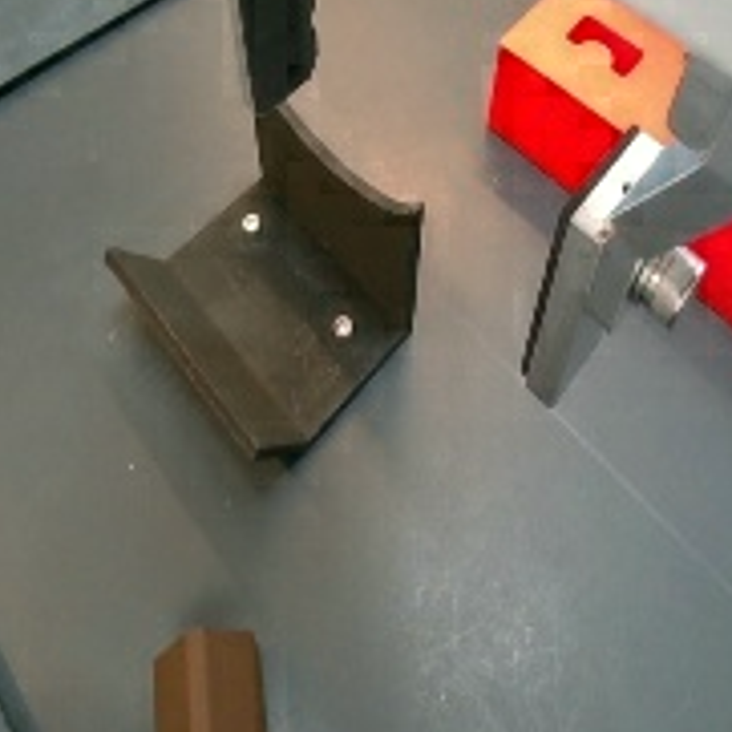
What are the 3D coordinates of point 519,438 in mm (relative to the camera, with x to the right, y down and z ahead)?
(77, 27, 319)

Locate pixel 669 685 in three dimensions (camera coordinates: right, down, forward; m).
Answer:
(0.130, 0.102, 0.272)

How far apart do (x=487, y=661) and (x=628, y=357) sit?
0.147m

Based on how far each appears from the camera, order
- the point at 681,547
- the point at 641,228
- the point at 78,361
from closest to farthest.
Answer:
the point at 641,228
the point at 681,547
the point at 78,361

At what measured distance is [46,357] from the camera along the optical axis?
335 mm

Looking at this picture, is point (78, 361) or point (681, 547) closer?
point (681, 547)

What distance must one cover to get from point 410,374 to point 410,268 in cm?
4.7

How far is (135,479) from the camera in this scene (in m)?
0.308

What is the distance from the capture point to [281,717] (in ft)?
0.874

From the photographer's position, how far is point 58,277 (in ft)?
1.170

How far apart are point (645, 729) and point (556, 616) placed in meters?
0.047

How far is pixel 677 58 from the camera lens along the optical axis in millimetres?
363

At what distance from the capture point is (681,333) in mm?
345

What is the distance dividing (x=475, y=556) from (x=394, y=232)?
119mm

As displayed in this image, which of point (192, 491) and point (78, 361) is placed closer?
point (192, 491)

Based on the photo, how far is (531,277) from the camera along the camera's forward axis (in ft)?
1.181

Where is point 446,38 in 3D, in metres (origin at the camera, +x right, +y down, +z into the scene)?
(0.058, -0.178, 0.446)

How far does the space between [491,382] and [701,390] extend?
11.2 cm

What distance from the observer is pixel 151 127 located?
1.331ft

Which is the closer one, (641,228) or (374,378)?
(641,228)

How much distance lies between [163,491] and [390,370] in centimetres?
12.1

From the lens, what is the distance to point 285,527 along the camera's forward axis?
29.9 cm

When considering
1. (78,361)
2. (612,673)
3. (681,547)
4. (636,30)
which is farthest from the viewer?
(636,30)
